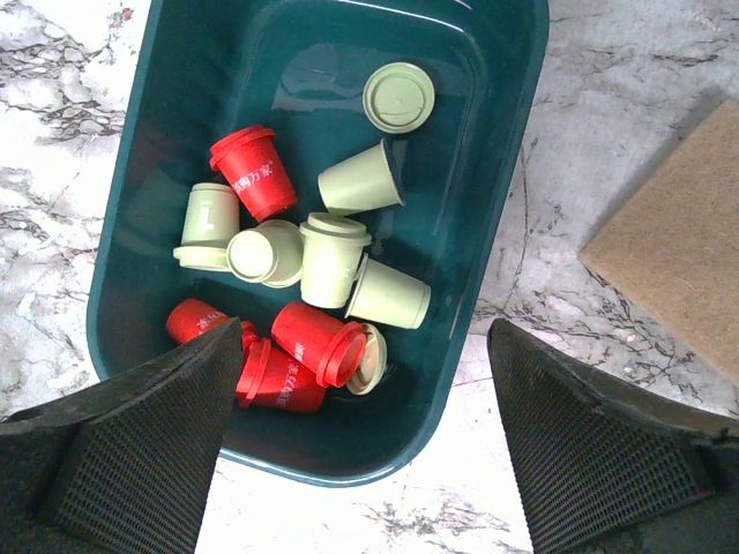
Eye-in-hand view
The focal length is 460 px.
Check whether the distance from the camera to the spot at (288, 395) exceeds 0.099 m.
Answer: yes
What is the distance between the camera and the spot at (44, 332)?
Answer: approximately 0.279 m
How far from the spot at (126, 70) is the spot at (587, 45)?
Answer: approximately 0.257 m
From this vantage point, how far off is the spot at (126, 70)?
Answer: approximately 0.262 m
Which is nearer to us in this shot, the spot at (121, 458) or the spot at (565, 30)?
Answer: the spot at (121, 458)
